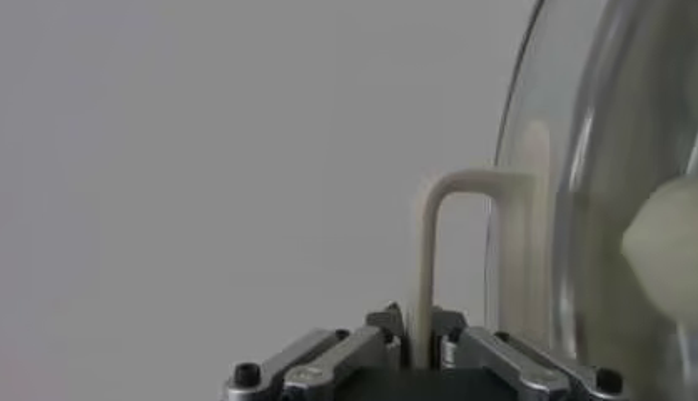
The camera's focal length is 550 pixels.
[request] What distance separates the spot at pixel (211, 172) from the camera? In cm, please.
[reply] roughly 50.1 cm
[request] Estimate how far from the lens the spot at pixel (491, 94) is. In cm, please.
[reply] roughly 48.5 cm
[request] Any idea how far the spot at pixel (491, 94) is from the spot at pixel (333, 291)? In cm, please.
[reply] roughly 22.9 cm
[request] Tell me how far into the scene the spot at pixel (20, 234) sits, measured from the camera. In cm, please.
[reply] roughly 49.7 cm
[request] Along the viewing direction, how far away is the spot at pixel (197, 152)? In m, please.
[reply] roughly 0.497 m
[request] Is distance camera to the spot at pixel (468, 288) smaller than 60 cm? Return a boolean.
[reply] true
